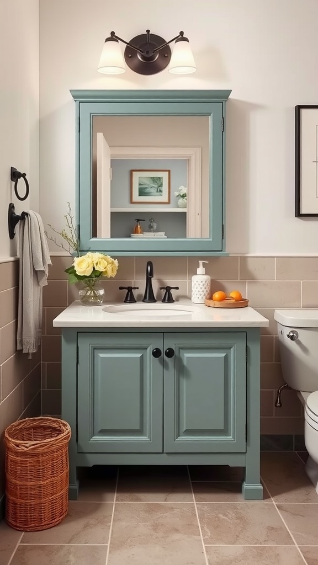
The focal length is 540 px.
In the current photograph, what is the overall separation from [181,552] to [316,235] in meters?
1.60

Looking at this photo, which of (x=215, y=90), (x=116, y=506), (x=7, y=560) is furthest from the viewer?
(x=215, y=90)

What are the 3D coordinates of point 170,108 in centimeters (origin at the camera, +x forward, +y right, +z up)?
(256, 6, 83)

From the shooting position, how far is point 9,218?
219 cm

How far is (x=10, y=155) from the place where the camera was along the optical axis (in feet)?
7.14

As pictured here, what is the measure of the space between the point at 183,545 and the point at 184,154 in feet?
5.54

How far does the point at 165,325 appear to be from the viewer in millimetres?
2125

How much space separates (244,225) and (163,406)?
1014mm

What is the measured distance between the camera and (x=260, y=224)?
2676mm

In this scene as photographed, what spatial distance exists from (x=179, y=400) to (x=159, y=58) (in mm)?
1611

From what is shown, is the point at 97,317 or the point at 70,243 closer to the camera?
the point at 97,317

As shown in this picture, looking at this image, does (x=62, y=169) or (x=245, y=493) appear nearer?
(x=245, y=493)

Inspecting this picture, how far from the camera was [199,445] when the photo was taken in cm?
219

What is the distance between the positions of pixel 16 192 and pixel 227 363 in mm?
1104

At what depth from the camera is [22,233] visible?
7.40 ft

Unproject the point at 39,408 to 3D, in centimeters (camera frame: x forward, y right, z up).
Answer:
(271, -60, -64)

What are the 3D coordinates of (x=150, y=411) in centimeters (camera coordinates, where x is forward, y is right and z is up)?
(218, -3, -52)

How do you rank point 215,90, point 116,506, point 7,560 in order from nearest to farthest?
point 7,560 → point 116,506 → point 215,90

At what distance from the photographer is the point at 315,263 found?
2674 millimetres

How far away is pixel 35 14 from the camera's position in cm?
254

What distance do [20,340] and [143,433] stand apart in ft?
2.12

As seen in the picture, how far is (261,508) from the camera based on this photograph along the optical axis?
2.12 metres

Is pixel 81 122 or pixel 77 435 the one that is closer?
pixel 77 435
